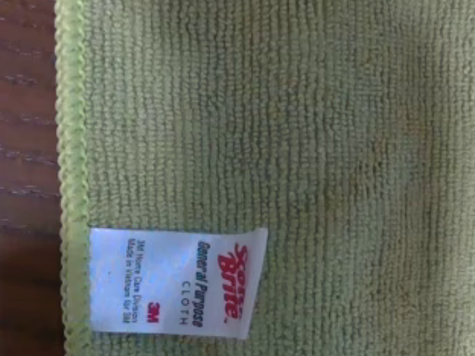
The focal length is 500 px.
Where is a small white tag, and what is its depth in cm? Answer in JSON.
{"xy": [171, 277], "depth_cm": 9.9}
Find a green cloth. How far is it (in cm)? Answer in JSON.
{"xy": [466, 133], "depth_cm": 11.6}
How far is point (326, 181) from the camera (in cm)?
10.8
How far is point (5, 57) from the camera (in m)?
0.093
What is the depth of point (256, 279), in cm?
10.4
